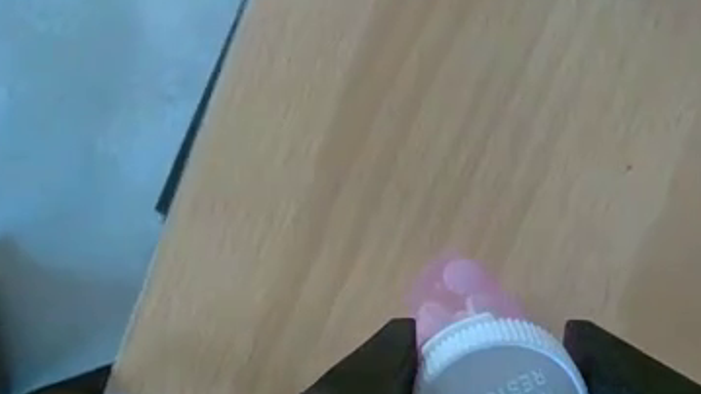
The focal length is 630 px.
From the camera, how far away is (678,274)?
0.143m

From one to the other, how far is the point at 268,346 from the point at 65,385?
1.92 inches

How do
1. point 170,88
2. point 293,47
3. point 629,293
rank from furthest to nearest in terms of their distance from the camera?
point 170,88 > point 293,47 > point 629,293

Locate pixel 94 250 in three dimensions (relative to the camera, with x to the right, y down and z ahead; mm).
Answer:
(-487, 107, 1298)

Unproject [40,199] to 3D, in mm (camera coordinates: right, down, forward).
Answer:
(-595, 9, 1325)

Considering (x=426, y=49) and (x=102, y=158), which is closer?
(x=426, y=49)

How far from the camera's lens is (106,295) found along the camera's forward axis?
129.1 centimetres

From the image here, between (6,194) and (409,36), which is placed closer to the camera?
(409,36)

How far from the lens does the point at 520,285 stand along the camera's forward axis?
151mm

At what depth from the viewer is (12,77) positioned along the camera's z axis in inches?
52.74

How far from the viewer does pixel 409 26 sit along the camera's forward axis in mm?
160

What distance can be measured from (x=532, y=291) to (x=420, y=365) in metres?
0.069

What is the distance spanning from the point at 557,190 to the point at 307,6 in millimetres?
78

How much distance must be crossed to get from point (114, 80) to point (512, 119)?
125.4 cm

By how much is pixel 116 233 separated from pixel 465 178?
4.035 feet

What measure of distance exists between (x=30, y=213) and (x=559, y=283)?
1356 mm

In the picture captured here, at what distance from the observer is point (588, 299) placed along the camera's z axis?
0.147 meters

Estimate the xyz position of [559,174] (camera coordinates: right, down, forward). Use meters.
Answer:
(0.051, -0.006, 0.150)

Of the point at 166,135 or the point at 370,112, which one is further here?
the point at 166,135

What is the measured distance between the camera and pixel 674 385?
0.239 feet

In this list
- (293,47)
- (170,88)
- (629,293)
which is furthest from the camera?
(170,88)

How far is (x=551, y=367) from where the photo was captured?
8.5 centimetres

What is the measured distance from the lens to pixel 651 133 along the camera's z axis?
0.146 m
